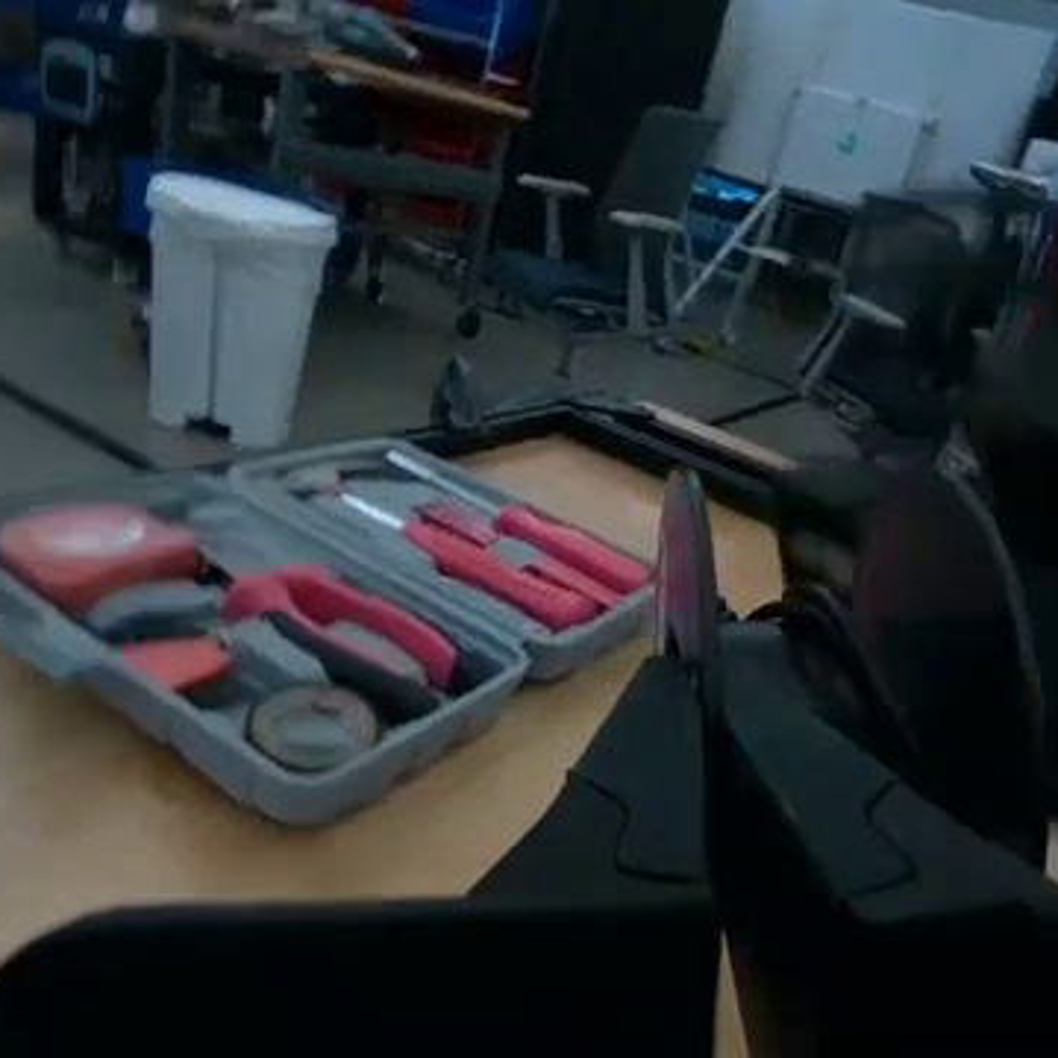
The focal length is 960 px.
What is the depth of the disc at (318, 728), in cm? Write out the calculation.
Physical size ≈ 4.0 cm
Edge pixels: (248, 728), (377, 728)
Size in pixels = 377 - 248 = 129 px
Depth = focal length × physical size / size in pixels = 960 × 4.0 / 129 = 29.8 cm
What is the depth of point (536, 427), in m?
0.694
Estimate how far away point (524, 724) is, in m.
0.375
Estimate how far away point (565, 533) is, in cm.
49.3
